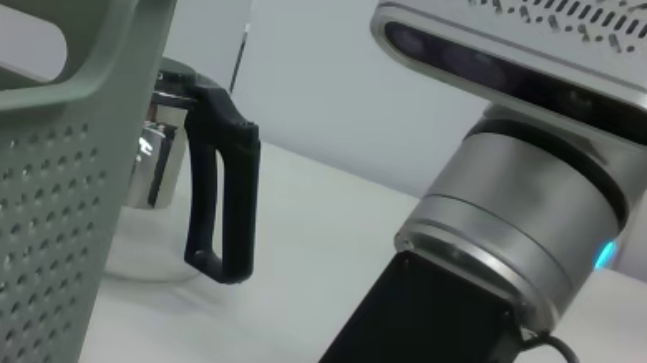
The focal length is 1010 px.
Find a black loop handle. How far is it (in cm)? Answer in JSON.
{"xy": [214, 125], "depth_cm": 55.6}
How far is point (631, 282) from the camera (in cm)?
84.4
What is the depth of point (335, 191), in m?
0.879
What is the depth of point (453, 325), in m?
0.295
